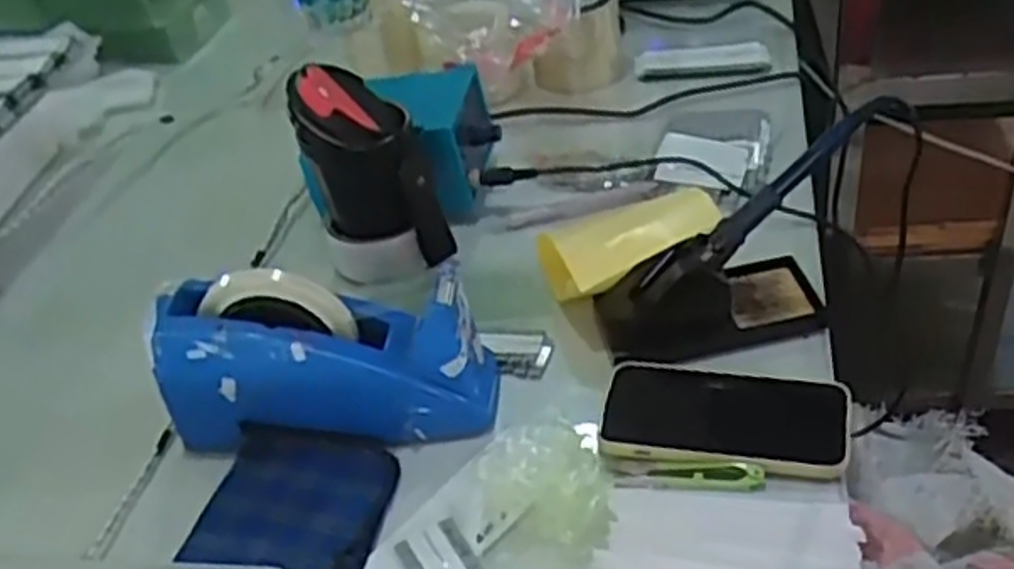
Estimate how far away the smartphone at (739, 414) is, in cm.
65.3
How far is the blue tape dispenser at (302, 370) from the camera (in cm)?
65.6
